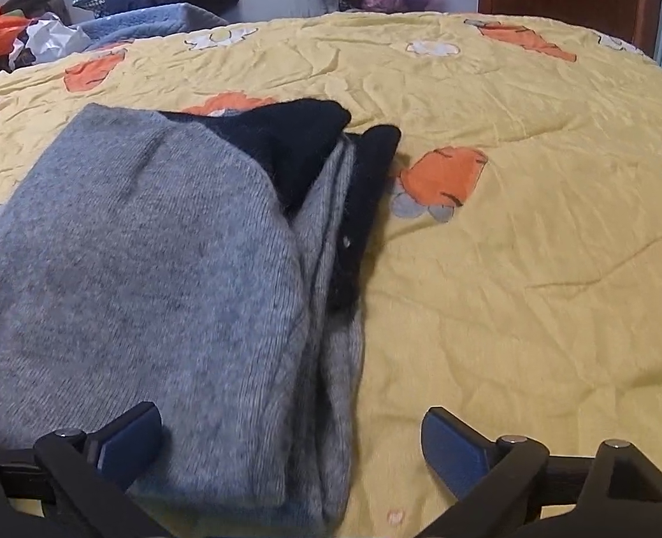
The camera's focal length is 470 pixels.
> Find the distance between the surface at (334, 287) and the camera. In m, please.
0.193
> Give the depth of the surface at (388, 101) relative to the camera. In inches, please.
15.1
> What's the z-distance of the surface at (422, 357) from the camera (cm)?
18.6
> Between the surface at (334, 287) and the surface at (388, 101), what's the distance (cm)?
24.8
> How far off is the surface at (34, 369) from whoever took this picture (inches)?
6.0
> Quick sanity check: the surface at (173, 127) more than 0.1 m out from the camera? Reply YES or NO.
YES
